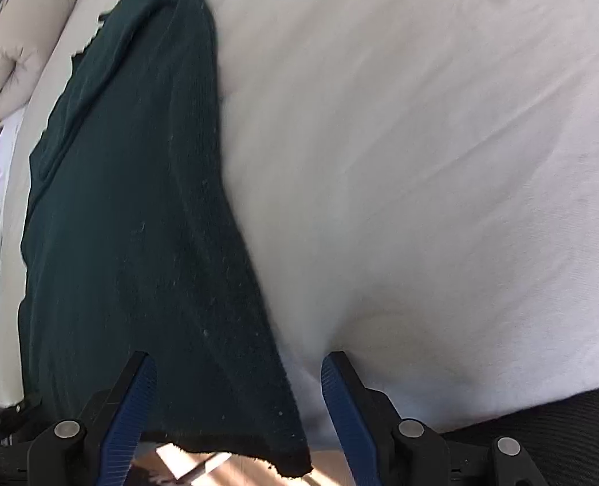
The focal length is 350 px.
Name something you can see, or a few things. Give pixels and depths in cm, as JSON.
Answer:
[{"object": "garment", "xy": [133, 186], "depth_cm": 22.6}]

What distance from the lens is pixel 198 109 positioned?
18.6 centimetres

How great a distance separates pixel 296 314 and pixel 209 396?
0.065 meters

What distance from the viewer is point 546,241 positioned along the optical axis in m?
0.084

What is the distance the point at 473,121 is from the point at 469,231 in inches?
1.41

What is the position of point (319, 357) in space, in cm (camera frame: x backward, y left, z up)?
(-12.6, -0.8, -4.1)

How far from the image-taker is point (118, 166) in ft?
0.817

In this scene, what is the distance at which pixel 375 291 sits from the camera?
4.49 inches

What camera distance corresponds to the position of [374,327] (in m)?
0.114

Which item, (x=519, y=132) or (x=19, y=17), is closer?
(x=519, y=132)

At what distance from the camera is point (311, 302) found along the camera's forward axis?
0.129 metres

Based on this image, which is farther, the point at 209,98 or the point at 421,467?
the point at 209,98

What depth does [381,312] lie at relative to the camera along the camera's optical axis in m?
0.113

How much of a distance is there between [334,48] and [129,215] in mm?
169

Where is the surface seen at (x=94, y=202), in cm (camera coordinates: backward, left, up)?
(-27.0, 17.5, 3.8)

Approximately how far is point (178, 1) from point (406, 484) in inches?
13.22

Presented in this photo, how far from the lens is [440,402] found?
0.329 ft

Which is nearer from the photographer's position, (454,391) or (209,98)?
(454,391)
